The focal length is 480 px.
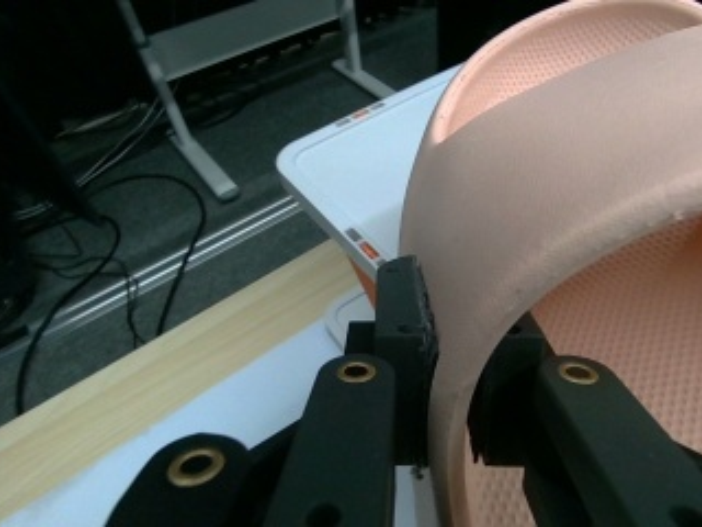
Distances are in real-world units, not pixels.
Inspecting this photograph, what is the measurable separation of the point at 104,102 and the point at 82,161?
32.5 cm

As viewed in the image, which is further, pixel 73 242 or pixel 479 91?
pixel 73 242

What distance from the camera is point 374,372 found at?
2.79 inches

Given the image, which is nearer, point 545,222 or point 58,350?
point 545,222

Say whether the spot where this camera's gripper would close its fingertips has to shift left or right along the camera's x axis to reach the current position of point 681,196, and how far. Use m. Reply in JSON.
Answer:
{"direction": "right", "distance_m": 0.022}

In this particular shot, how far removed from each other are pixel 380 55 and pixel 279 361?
6.516ft

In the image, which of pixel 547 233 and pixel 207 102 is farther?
pixel 207 102

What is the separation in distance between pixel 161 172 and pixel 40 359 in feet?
2.409

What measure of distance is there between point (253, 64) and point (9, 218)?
113.8 cm

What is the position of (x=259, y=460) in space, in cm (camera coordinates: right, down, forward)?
(-1.2, 2.6, 6.3)

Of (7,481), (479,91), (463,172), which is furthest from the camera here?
(7,481)

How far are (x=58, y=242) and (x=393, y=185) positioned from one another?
160.1 centimetres

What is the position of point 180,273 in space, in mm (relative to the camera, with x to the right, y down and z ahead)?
(-483, 28, 1416)

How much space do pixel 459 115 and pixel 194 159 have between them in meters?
1.705

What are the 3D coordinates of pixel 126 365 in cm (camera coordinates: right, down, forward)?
(-19.7, 9.0, 43.8)

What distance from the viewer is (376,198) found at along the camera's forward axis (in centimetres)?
25.1

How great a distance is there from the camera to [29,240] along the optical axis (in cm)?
158.6

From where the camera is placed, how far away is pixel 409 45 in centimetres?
214.2

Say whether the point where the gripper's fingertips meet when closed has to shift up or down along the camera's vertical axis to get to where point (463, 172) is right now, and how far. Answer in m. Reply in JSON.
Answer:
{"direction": "up", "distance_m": 0.025}

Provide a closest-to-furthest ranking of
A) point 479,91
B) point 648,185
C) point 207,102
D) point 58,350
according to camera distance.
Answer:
point 648,185 < point 479,91 < point 58,350 < point 207,102

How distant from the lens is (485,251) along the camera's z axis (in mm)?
76

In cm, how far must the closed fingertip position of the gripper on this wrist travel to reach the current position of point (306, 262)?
38.3

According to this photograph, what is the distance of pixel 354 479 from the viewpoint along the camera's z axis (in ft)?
0.167

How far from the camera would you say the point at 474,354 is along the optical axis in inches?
2.85

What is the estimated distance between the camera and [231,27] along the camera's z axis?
1649 mm

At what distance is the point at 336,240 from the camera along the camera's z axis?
0.245 metres

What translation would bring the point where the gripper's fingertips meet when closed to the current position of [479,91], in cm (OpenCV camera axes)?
(2.1, -6.2, 3.6)
